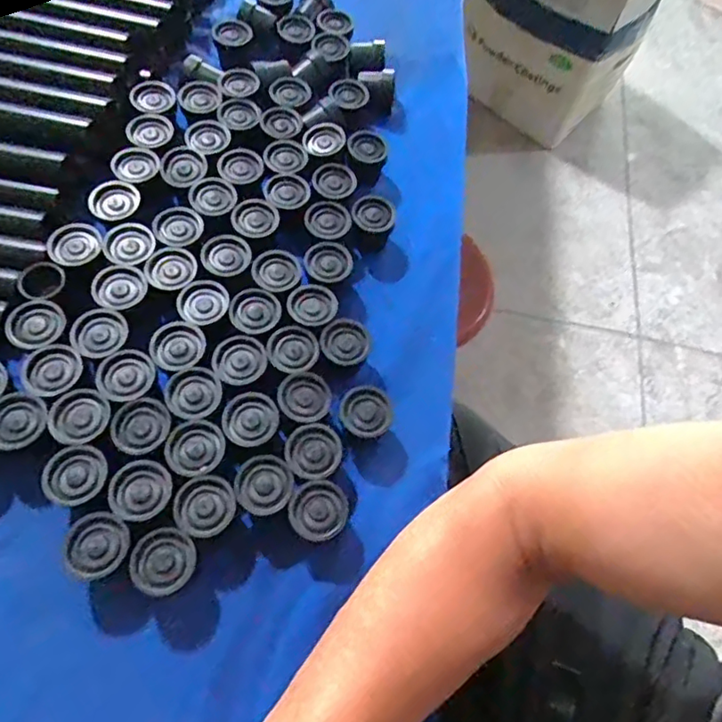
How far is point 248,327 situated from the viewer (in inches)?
15.93

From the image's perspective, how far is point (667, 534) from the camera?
24.4cm

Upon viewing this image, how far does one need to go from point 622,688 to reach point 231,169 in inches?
18.82

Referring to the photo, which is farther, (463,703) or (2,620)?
(463,703)

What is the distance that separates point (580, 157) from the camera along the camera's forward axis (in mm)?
1339

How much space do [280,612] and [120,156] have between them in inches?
13.72

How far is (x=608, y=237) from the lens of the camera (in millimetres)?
1304

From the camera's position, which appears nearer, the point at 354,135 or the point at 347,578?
the point at 347,578

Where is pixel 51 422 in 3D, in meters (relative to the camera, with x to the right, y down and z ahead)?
(-0.189, 0.037, 0.366)

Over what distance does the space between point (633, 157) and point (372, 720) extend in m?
1.432

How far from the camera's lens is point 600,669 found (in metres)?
0.424

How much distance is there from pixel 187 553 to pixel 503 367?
92.0 centimetres

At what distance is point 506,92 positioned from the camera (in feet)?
4.261

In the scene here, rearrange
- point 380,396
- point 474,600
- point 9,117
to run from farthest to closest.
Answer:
point 9,117, point 380,396, point 474,600

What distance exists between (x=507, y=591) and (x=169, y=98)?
446 mm

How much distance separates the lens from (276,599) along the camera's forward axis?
36.6 centimetres

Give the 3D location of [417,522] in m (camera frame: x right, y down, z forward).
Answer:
(0.033, 0.093, 0.341)

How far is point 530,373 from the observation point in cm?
117.1

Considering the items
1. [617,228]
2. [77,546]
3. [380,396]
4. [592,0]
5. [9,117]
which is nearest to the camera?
[77,546]

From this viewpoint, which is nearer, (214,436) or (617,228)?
(214,436)

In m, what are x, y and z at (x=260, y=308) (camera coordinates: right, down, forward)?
(-0.070, -0.038, 0.411)

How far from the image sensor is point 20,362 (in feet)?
1.246

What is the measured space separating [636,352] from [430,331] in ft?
3.178
